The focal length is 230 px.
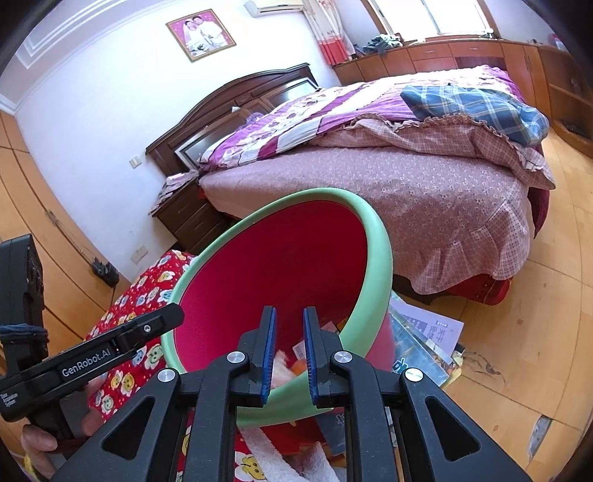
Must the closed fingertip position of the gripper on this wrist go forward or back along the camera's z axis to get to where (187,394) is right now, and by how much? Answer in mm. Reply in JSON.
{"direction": "back", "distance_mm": 68}

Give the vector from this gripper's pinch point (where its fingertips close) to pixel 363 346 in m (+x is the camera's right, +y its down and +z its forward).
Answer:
(0.043, 0.020, -0.003)

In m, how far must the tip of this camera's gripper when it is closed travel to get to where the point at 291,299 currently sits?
0.239

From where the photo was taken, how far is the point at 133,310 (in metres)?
0.354

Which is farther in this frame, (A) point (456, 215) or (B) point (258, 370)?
(A) point (456, 215)

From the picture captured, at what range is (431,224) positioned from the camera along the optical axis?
0.387 m

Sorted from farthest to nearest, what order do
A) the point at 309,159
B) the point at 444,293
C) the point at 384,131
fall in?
the point at 309,159
the point at 444,293
the point at 384,131

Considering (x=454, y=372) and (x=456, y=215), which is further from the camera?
(x=456, y=215)

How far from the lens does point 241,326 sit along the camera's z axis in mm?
327

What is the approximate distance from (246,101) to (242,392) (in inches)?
96.60

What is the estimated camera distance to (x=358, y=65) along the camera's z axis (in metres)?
2.090

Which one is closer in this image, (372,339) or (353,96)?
(372,339)

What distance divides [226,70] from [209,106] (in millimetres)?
487

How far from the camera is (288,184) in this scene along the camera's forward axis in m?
0.735

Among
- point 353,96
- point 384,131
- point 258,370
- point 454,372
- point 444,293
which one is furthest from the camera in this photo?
point 353,96

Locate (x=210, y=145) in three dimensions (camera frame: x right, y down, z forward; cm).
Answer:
(-70.0, -94.1, 175.4)

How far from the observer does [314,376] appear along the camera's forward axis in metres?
0.072

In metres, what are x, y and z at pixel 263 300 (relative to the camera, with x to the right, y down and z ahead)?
(-0.043, 0.072, 0.349)

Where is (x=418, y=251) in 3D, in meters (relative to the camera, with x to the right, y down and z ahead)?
(0.278, -0.003, 0.447)

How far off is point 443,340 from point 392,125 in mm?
504

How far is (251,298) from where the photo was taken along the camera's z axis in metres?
0.338

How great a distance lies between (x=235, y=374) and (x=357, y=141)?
2.228 ft

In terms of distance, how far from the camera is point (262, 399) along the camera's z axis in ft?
0.214

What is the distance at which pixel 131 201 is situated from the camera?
160.2 centimetres

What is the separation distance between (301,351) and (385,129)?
0.535m

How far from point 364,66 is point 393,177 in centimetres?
278.7

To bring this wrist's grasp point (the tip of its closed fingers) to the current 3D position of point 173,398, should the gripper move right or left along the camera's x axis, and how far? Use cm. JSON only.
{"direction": "left", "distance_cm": 3.9}
